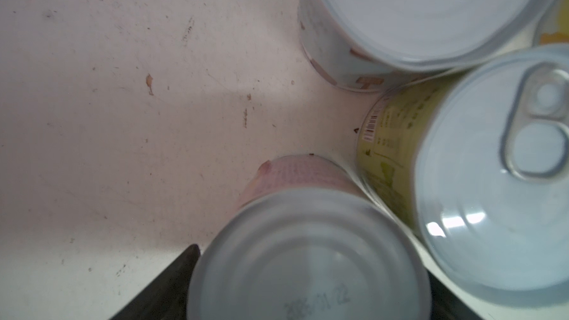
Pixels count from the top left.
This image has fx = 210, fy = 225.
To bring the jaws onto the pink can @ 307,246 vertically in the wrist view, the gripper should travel 32mm up.
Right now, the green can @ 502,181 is 80mm from the gripper tips.
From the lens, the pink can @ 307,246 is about 63mm away.
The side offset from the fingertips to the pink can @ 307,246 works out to 4mm right.
